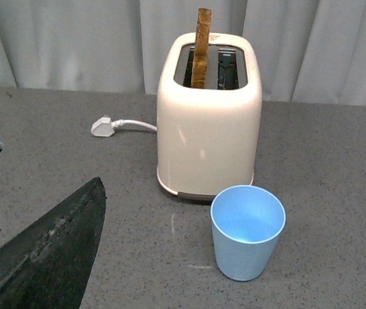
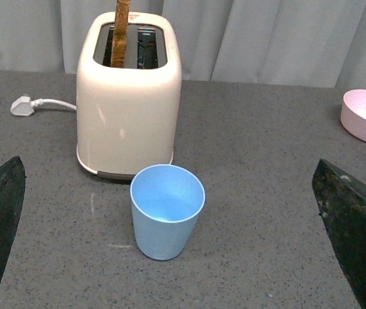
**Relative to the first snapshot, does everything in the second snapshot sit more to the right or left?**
left

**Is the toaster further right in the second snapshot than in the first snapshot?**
no

